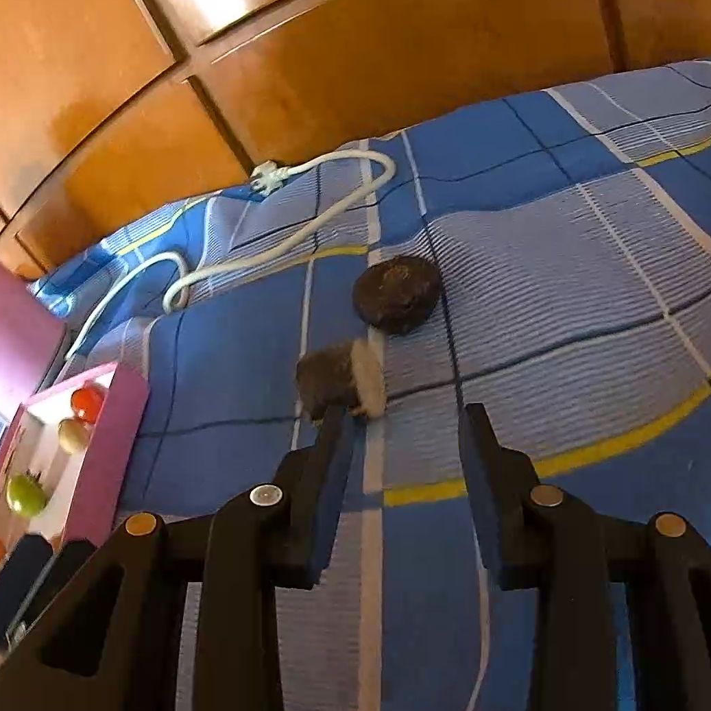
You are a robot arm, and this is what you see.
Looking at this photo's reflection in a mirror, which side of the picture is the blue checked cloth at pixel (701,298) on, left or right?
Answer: left
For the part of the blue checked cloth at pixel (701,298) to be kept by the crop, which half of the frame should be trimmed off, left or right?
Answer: left
